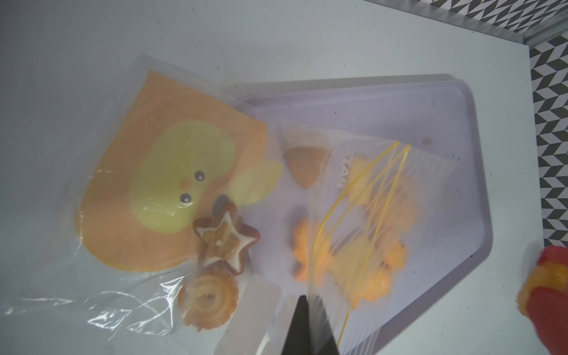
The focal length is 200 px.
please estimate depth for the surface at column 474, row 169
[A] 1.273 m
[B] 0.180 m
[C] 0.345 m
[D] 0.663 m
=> [C] 0.345 m
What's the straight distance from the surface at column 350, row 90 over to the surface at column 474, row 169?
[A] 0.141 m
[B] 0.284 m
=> [B] 0.284 m
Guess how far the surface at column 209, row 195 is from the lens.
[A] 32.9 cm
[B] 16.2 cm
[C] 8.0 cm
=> [B] 16.2 cm
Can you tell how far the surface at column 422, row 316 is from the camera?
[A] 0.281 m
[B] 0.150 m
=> [A] 0.281 m
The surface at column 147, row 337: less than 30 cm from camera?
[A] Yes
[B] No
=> [A] Yes
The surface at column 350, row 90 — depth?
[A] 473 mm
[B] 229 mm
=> [B] 229 mm
